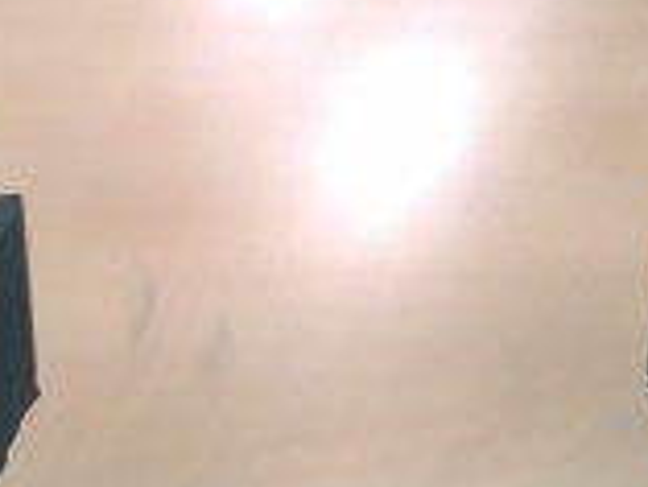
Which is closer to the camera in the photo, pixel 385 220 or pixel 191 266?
pixel 191 266

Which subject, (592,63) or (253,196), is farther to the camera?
(592,63)

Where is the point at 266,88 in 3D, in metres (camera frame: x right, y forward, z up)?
(-0.026, 0.386, 0.067)

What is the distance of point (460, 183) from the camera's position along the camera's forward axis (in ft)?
1.215

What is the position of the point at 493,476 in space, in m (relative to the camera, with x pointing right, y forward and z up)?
(0.049, 0.271, -0.068)

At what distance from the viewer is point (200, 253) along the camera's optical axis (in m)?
0.301

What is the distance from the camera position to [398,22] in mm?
463

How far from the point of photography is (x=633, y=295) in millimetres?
348

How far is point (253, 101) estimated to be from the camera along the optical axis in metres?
0.376

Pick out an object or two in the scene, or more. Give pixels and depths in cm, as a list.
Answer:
- wooden table (204, 117): 35.7 cm

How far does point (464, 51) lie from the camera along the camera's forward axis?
455mm

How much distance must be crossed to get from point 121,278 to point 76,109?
0.090 metres

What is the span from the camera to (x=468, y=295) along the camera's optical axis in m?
0.323

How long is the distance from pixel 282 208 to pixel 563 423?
0.120 metres

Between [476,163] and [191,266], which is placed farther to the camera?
[476,163]

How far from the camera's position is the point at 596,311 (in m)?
0.335

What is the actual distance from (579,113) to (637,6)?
16.0cm

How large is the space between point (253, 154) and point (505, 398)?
5.19 inches
